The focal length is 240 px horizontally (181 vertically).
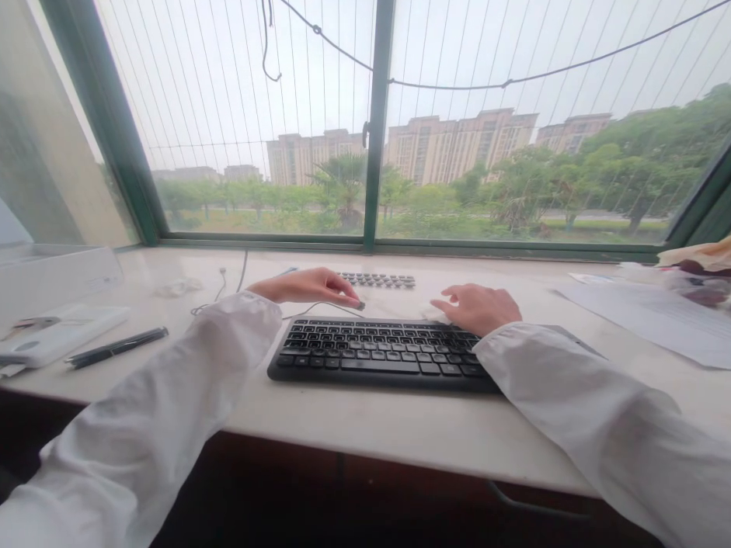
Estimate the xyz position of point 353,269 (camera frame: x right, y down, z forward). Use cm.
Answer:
(-3.8, -1.6, 69.1)

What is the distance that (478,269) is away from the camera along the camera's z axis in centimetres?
73.9

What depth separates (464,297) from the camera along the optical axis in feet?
1.156

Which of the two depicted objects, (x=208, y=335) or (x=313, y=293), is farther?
(x=313, y=293)

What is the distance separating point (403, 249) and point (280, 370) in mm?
703

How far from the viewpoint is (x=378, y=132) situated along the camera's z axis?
675mm

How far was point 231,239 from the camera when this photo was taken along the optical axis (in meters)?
1.061

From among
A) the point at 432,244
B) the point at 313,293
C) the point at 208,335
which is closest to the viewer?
the point at 208,335

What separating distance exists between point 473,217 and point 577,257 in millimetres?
4480

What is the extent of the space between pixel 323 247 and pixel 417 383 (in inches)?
31.21

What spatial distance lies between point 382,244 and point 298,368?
2.215 feet

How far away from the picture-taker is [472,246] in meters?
0.901

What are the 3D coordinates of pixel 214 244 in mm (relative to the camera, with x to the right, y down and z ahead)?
(-671, -175, 988)

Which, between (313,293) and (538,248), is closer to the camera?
(313,293)

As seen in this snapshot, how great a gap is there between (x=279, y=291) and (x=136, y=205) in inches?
42.45

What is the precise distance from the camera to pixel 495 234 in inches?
267.68

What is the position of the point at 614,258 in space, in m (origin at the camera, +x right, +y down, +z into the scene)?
(0.767, -0.066, 0.853)

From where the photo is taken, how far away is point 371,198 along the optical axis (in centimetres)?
77.4

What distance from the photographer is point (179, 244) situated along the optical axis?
3.247ft

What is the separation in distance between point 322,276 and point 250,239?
89.8cm

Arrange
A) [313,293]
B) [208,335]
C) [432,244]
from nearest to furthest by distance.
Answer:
[208,335], [313,293], [432,244]

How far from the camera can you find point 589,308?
53.9cm

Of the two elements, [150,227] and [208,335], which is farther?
[150,227]
